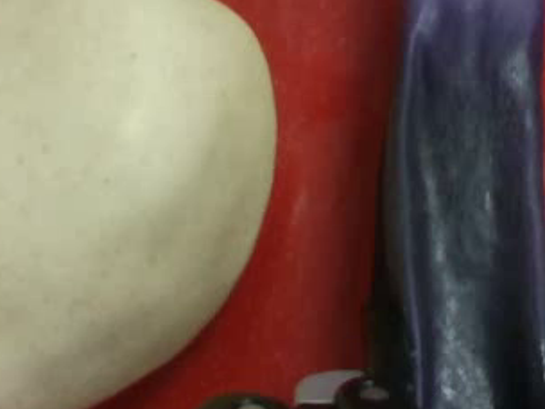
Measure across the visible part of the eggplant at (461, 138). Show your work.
True size ~ 2.7 cm
Edges: (388, 141), (542, 136)
Size in pixels = sqrt((542 - 388)**2 + (141 - 136)**2) = 154 px
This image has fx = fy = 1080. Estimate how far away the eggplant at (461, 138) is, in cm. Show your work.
Depth = focal length * true size / size in pixels = 1080 * 2.7 / 154 = 18.9 cm
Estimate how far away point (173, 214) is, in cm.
18.8
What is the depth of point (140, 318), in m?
0.19
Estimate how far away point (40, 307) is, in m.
0.19
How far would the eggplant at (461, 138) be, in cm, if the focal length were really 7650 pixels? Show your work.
Depth = focal length * true size / size in pixels = 7650 * 2.7 / 154 = 134.1 cm
